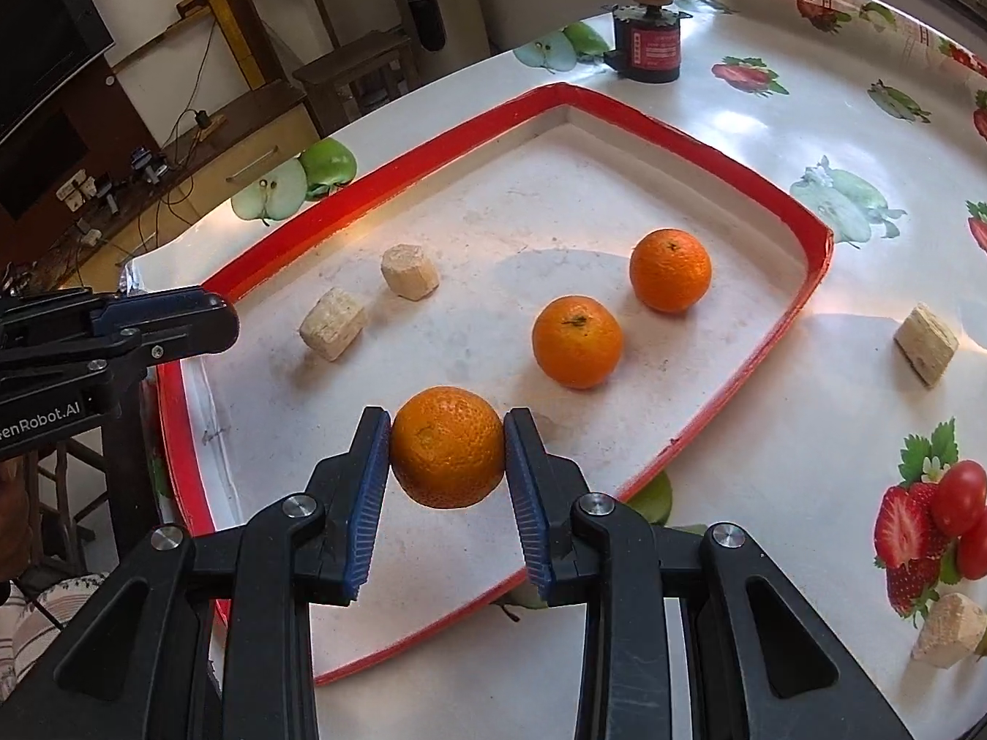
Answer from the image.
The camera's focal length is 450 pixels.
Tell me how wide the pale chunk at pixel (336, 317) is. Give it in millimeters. 30
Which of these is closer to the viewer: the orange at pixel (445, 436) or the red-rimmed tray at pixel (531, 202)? orange
